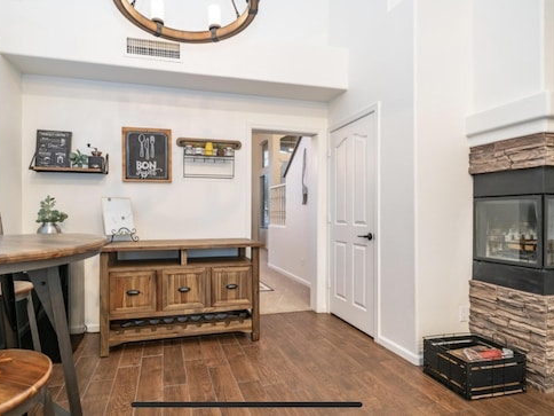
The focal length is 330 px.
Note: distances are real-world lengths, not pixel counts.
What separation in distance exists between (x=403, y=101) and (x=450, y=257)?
1.30 m

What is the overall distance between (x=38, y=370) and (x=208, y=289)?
199 centimetres

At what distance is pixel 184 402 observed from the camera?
196cm

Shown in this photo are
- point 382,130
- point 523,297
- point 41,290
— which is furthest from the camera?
point 382,130

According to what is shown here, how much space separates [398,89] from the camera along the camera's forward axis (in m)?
2.79

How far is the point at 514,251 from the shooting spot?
254 cm

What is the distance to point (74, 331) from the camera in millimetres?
3021

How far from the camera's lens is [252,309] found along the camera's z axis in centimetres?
298

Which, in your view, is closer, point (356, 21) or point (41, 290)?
point (41, 290)

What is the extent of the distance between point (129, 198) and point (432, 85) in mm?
2885

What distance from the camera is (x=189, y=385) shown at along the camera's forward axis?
85.0 inches

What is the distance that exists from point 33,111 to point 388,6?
341 centimetres

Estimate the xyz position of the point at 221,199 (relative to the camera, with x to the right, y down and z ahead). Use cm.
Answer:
(-62, -9, 353)

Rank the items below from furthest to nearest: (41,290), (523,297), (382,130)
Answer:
(382,130) > (523,297) > (41,290)

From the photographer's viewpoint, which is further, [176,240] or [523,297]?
[176,240]

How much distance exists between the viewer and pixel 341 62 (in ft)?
11.4

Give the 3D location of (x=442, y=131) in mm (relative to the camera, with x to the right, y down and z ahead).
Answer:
(1300, -609, 2718)

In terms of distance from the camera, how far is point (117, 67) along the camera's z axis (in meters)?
2.83

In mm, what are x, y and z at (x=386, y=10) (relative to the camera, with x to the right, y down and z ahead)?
(943, -1725, 2950)

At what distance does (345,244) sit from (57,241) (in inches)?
109

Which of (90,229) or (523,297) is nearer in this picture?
(523,297)

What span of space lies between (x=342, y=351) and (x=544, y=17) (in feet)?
9.11

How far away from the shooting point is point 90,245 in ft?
4.28
